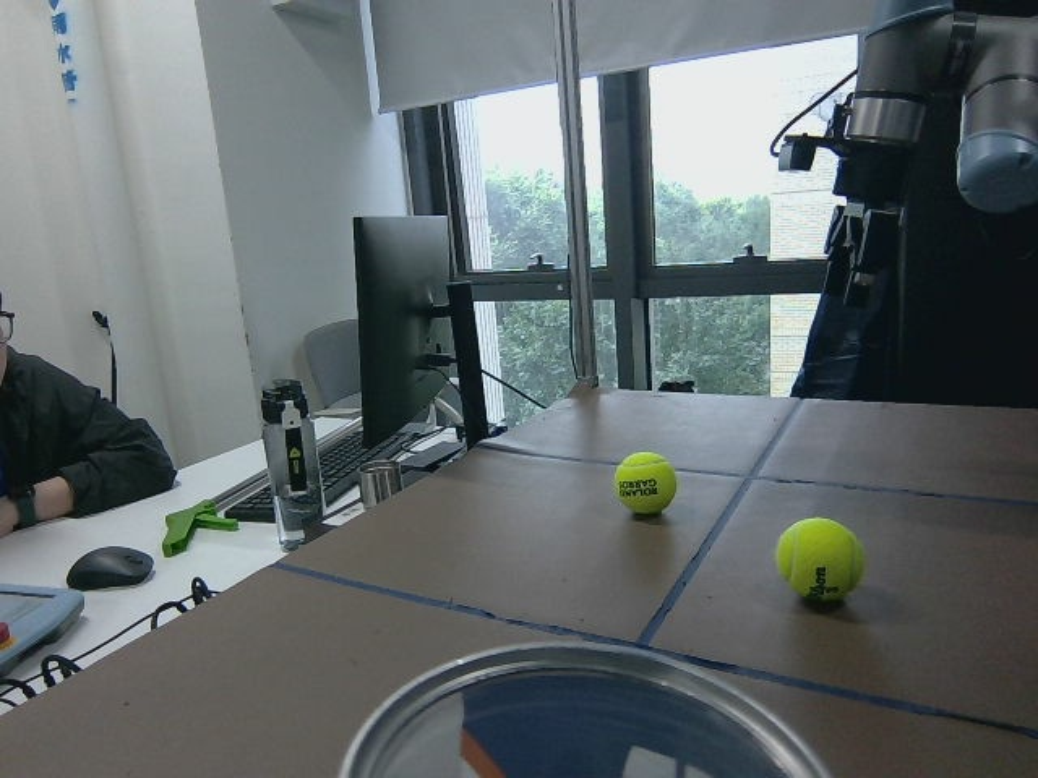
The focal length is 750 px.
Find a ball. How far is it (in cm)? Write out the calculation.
Position in the image: (819, 555)
Opposite edges: (791, 587), (848, 530)
Size in pixels = √((848 − 791)² + (587 − 530)²) = 81 px
Physical size ≈ 6.4 cm
Depth = focal length × physical size / size in pixels = 750 × 6.4 / 81 = 59.3 cm
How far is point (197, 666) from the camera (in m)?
0.598
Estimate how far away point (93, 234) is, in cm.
234.1
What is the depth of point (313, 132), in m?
2.524
